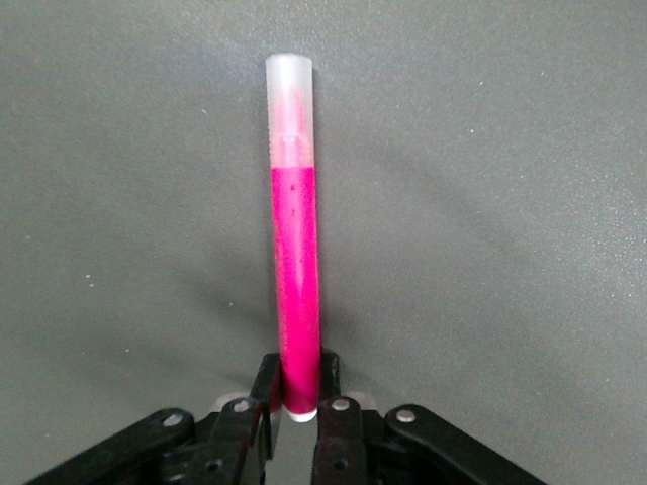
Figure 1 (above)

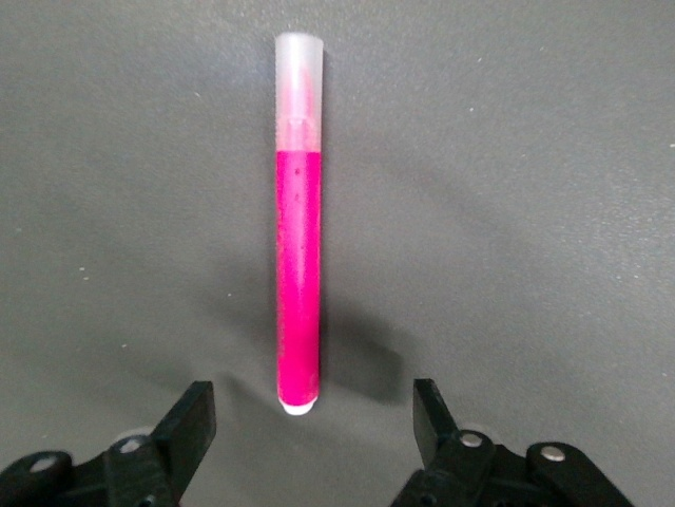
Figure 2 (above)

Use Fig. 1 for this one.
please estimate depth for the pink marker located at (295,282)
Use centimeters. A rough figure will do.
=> 14
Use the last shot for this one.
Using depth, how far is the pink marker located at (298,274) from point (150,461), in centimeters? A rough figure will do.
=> 7
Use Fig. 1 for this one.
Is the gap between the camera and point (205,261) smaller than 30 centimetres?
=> Yes.
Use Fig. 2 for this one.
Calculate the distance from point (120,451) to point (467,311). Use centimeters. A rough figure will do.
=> 12
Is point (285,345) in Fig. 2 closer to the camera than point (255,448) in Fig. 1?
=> No.
